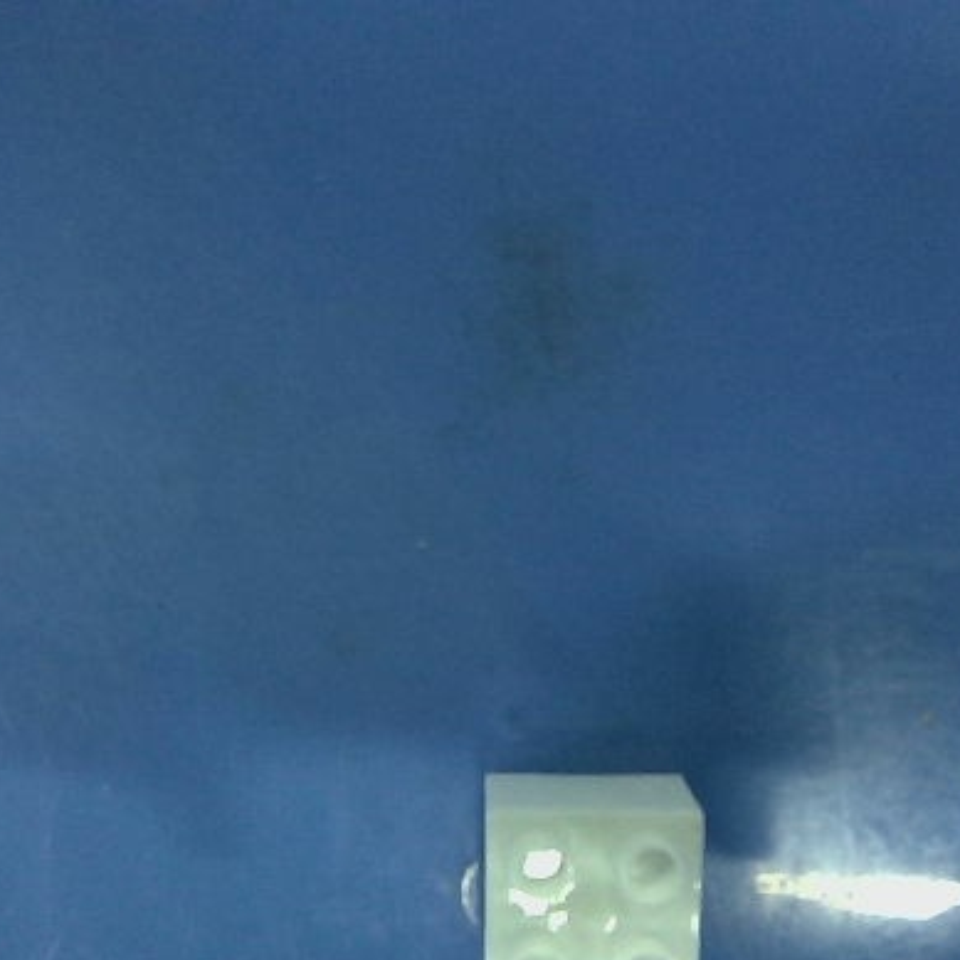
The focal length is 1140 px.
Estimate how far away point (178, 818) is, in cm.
19.7
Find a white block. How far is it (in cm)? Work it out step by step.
Position in the image: (591, 857)
Edge pixels: (484, 894), (699, 894)
Apparent size = 699 − 484 = 215 px
True size ≈ 3.3 cm
Distance = focal length × true size / apparent size = 1140 × 3.3 / 215 = 17.5 cm
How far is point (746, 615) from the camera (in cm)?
19.0
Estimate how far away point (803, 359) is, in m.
0.18
